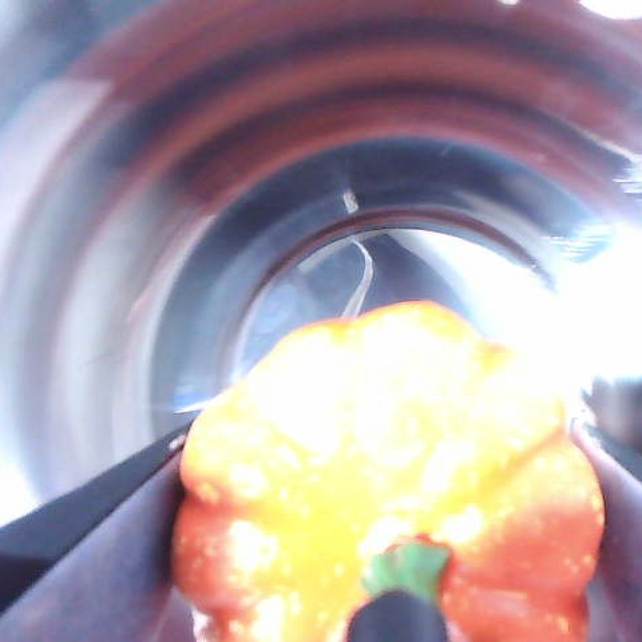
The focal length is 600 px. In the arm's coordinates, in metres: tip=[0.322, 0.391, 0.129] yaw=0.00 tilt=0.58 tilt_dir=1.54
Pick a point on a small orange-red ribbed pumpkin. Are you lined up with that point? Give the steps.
Small orange-red ribbed pumpkin: pixel (391, 480)
Going straight down, the gripper lands at: (387, 435)
Offset right in the picture ≈ 0.000 m
Offset up in the picture ≈ -0.008 m
Picture right, in the arm's axes = (cos(yaw), sin(yaw)) = (cos(0.00), sin(0.00)) = (1.000, 0.000)
Picture up, in the arm's axes = (-sin(yaw), cos(yaw)) = (0.000, 1.000)
Move = offset right × picture right + offset up × picture up = 0.000 × (1.000, 0.000) + (-0.008) × (0.000, 1.000) = (0.000, -0.008) m
Goal = tip + move = (0.322, 0.391) + (0.000, -0.008) = (0.322, 0.383) m
Distance to move = √(0.000² + (-0.008)²) = 0.008 m
Lined up (within 0.02 m)? 0.008 < 0.02, so yes
